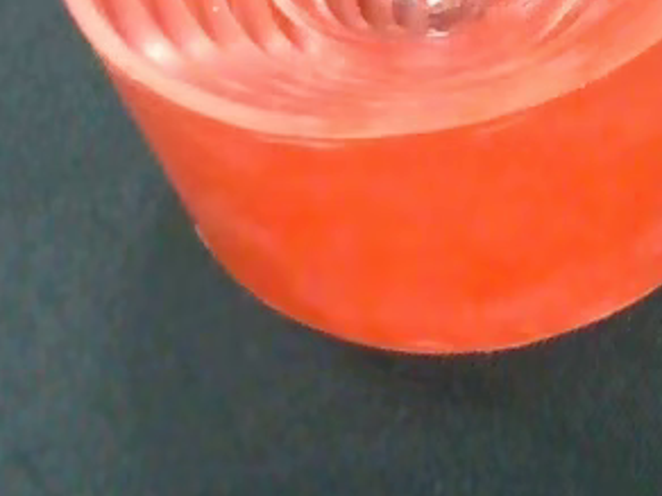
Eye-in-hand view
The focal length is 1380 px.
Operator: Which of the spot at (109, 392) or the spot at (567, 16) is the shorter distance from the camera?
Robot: The spot at (567, 16) is in front.
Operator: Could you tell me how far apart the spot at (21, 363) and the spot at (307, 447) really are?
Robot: Approximately 46 millimeters.
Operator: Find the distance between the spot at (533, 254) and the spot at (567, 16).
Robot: Roughly 30 millimeters.
